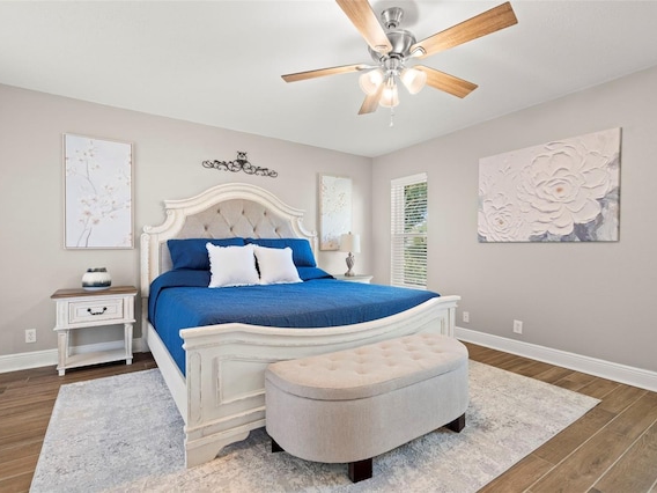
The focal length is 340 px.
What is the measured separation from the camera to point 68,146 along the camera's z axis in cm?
316

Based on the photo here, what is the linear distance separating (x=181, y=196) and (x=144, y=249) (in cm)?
69

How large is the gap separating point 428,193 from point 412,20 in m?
2.57

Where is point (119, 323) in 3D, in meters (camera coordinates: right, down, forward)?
(-1.90, 0.70, 3.10)

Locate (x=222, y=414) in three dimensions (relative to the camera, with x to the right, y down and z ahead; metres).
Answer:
(-0.54, 0.86, 1.73)

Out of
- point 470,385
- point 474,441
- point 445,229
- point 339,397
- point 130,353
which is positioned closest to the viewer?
point 339,397

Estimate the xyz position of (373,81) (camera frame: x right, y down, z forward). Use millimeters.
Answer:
(281, -1033, 2093)

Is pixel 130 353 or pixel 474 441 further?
pixel 130 353

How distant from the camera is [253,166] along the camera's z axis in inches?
164

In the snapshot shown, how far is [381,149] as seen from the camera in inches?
189

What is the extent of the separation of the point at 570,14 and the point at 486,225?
6.77 feet

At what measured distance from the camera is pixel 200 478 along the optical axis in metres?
1.57

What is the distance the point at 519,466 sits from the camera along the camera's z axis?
64.2 inches

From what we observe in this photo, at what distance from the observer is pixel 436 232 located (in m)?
4.23

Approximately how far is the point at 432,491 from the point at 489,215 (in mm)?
2861

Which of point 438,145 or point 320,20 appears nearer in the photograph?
point 320,20

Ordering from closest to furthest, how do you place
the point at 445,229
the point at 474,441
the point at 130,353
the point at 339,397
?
the point at 339,397 → the point at 474,441 → the point at 130,353 → the point at 445,229

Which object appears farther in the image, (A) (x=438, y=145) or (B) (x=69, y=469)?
(A) (x=438, y=145)

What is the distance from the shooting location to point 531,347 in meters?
3.21

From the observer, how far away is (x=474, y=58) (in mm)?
2389

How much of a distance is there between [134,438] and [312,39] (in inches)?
104

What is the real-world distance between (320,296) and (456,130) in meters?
2.77

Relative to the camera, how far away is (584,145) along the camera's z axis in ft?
9.31
